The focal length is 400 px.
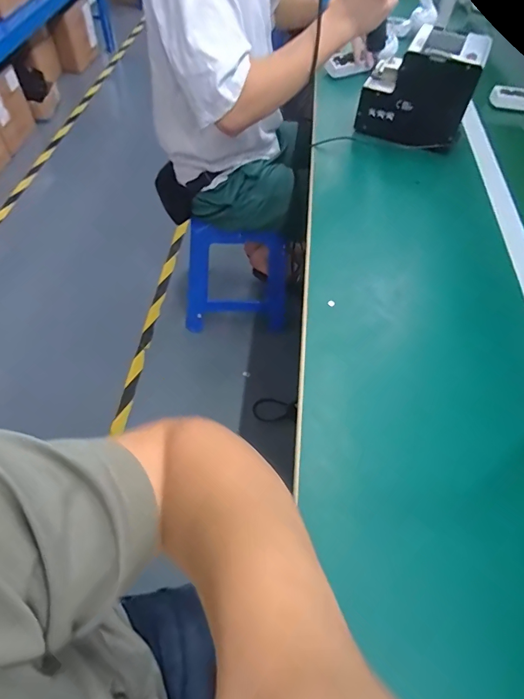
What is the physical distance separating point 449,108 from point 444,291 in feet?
1.007

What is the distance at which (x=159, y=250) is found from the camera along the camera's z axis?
6.493 ft

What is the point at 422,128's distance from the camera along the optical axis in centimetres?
71.2

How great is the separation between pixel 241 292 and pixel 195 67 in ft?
3.210

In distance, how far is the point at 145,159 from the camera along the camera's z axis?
6.403 feet

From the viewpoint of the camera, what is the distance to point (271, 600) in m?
0.140

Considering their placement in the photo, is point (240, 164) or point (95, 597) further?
point (240, 164)

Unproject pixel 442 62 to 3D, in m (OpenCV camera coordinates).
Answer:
(0.286, -0.456, 0.636)

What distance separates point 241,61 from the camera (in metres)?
0.653

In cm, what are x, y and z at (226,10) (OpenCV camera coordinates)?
(-5.4, -52.0, 61.5)

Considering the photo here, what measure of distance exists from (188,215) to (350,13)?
2.140 feet

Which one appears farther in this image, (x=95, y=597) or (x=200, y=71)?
(x=200, y=71)

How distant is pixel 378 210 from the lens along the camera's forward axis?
2.357ft

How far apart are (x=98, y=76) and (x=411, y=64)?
2.357 meters

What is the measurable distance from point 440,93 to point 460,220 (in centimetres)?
21.1

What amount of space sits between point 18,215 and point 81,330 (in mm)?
542

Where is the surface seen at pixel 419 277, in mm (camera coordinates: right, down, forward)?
(279, -127, 710)

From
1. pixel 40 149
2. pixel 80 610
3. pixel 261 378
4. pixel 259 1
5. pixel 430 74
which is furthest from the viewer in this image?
pixel 40 149

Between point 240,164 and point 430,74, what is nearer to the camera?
point 430,74

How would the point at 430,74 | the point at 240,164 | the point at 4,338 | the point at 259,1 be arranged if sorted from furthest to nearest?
the point at 4,338 → the point at 240,164 → the point at 259,1 → the point at 430,74

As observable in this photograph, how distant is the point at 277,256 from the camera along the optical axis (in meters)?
1.193

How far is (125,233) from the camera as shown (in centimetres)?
191.5

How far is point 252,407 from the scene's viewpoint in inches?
50.22
